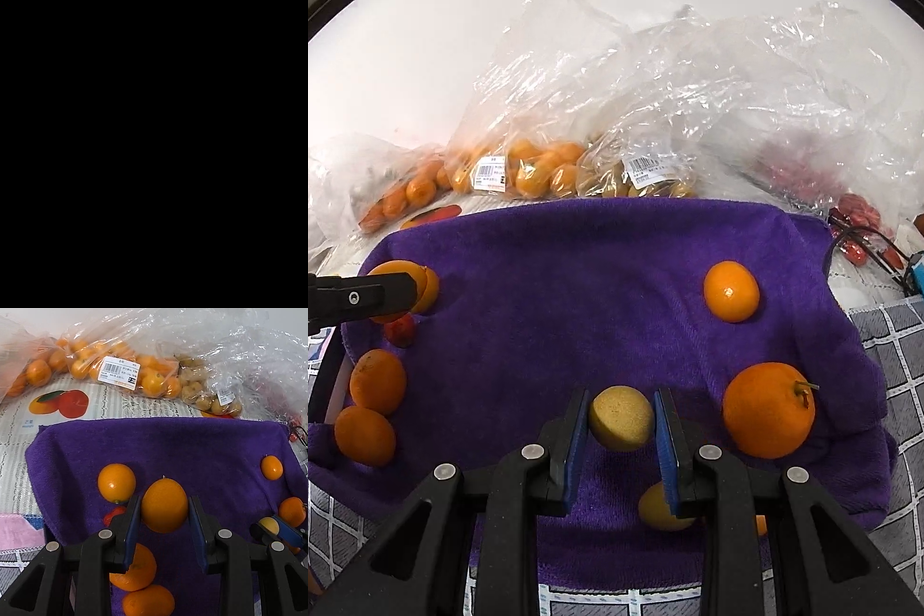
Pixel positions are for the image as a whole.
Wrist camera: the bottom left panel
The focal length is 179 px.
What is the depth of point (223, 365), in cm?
22.8
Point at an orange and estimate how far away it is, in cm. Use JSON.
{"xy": [164, 505], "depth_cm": 10.3}
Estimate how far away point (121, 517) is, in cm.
9.2
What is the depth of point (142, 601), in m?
0.095
